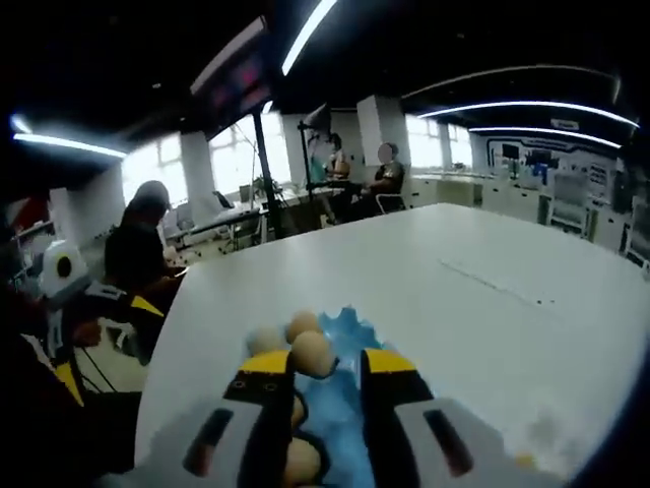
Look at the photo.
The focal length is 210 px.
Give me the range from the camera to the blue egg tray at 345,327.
~25.2 centimeters
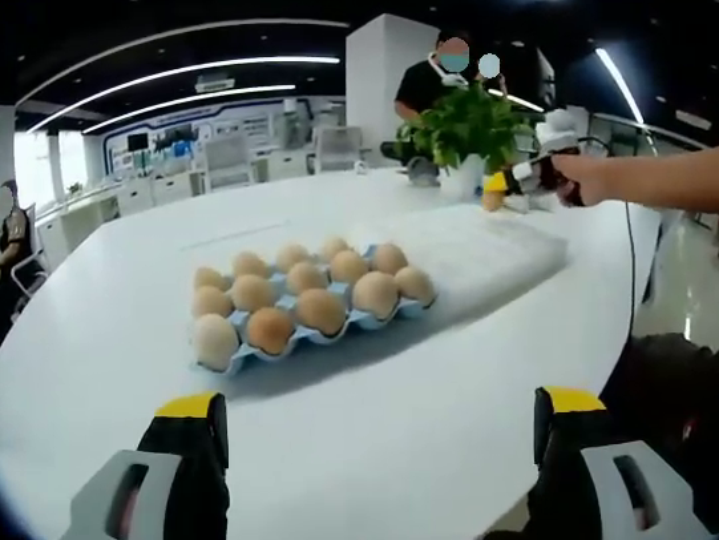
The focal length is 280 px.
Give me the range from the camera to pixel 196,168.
~224.7 centimeters
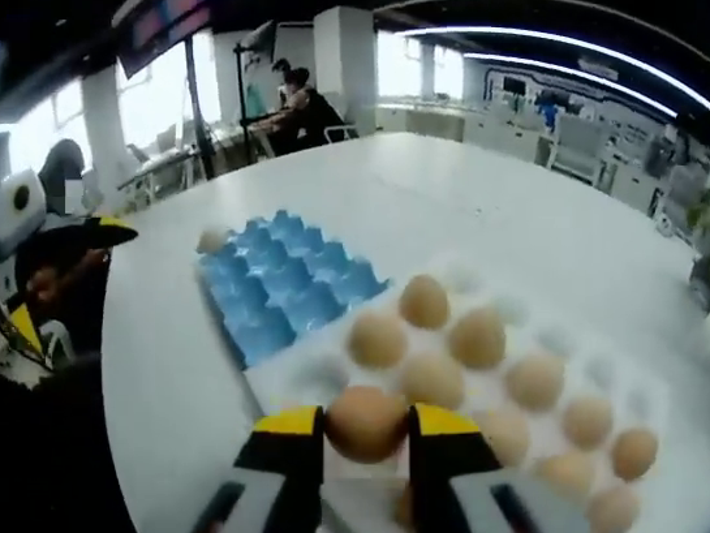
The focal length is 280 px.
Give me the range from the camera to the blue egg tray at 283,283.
~26.3 centimeters
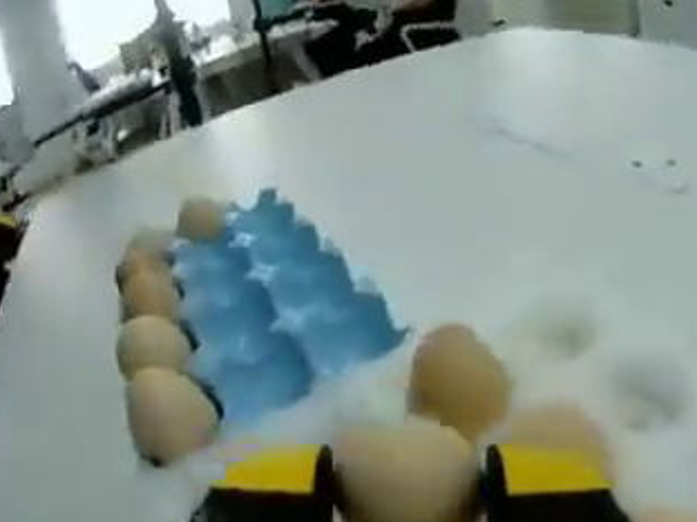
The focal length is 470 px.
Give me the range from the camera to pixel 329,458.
~11.1 centimeters
